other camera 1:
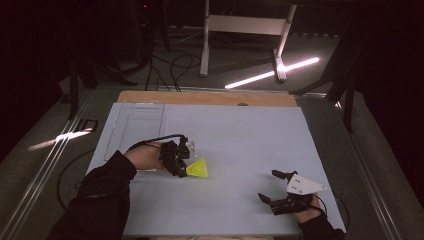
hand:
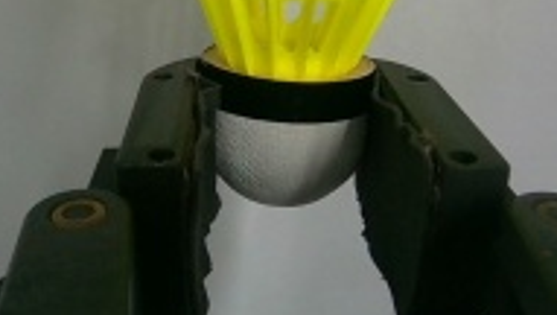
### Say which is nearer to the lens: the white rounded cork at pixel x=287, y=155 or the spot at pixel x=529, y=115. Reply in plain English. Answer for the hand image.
Closer: the white rounded cork at pixel x=287, y=155

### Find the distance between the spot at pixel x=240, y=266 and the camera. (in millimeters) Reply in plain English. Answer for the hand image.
That's 159 millimeters.

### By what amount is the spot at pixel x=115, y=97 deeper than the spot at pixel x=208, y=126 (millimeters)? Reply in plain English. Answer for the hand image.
The spot at pixel x=115, y=97 sits 63 millimeters further back.

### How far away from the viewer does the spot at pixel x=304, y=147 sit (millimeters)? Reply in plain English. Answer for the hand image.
About 83 millimeters.

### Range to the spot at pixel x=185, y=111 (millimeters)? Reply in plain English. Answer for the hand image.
The spot at pixel x=185, y=111 sits about 82 millimeters away.

